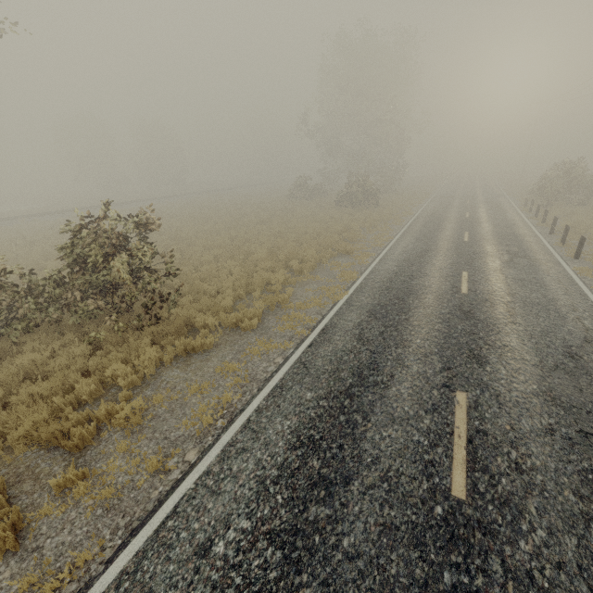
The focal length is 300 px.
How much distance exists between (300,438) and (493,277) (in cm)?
995

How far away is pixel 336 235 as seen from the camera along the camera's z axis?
17641 millimetres

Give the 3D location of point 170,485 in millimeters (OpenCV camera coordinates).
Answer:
(-1980, 2966, 4641)

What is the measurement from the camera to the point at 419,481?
427 centimetres

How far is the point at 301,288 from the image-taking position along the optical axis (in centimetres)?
1167

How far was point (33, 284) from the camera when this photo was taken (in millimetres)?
8695

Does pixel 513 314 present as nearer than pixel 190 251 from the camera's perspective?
Yes

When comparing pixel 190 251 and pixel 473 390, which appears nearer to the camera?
pixel 473 390

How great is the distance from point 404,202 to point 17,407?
108ft

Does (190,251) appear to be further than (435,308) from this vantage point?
Yes

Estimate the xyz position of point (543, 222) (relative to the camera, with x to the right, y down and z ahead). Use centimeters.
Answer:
(1603, -478, 1925)

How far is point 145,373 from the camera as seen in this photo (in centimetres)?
729

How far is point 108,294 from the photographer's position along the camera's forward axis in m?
8.73

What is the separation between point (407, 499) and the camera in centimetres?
405

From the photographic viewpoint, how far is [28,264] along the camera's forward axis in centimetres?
1591

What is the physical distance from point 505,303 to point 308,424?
300 inches

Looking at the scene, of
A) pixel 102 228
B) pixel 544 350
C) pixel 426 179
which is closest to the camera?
pixel 544 350

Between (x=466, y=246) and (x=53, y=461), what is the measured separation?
55.2ft

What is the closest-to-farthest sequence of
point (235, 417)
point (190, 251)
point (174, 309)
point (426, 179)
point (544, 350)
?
point (235, 417) → point (544, 350) → point (174, 309) → point (190, 251) → point (426, 179)
